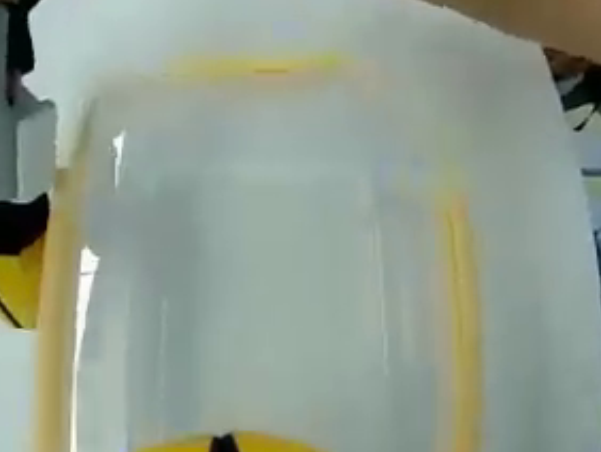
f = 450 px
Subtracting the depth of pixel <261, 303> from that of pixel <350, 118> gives 0.04 metres.
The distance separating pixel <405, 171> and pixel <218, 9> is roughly 0.16 metres.
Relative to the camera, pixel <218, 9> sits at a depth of 0.27 metres.
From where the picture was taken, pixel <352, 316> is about 0.21 metres away.
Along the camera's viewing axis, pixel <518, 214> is 0.24 metres out.
